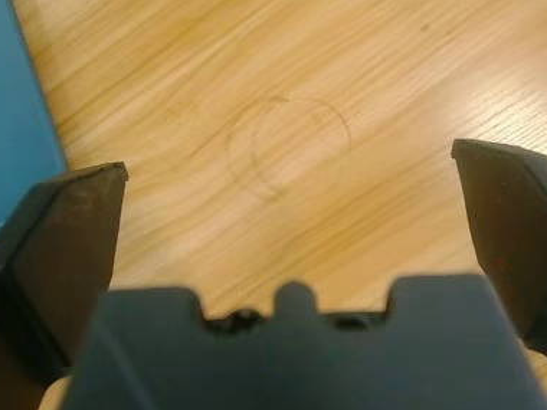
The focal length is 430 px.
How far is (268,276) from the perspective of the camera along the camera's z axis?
0.815ft

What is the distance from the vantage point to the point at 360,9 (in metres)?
0.23

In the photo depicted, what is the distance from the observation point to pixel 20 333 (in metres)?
0.08

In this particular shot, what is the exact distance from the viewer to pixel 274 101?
0.24 meters

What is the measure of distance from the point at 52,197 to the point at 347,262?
17.9cm

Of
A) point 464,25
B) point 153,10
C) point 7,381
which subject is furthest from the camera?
point 153,10

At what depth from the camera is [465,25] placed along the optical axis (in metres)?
0.22

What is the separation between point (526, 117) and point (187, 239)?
20.0 cm

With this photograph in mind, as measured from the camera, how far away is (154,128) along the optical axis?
0.25 metres

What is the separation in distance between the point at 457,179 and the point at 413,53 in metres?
0.07

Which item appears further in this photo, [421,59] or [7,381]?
[421,59]

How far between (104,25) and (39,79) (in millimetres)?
51

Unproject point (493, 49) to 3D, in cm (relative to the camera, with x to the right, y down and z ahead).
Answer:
(11.8, -8.4, 22.2)

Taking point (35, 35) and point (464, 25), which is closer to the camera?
point (464, 25)

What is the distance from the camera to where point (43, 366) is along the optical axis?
0.284ft

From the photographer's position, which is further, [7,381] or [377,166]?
[377,166]

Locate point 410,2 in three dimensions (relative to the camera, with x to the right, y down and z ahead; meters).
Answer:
(0.075, -0.111, 0.226)

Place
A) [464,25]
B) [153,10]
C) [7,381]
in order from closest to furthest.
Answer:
[7,381]
[464,25]
[153,10]

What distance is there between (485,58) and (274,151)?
4.94 inches

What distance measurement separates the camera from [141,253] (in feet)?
0.85

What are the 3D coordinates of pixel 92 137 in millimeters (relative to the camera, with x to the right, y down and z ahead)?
(-107, -40, 256)

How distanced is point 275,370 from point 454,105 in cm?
21.7

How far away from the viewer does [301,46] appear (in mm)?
236
